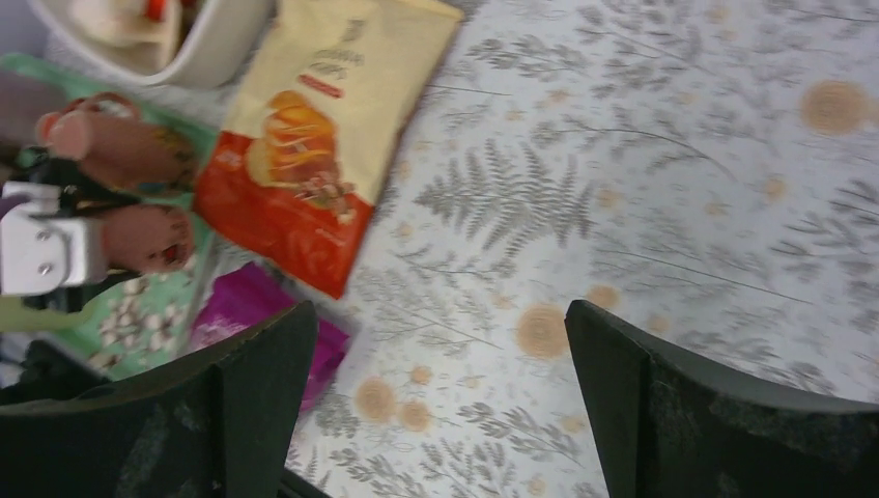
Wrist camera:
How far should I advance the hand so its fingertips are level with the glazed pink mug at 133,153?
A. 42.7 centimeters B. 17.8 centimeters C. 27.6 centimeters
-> C
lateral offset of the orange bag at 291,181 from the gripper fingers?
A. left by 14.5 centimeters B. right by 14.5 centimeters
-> A
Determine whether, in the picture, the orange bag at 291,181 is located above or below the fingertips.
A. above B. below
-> A
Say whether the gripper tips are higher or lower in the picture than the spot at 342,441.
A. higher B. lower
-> A
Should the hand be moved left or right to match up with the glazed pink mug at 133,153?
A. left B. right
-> A
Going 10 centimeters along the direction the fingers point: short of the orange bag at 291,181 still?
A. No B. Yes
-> B
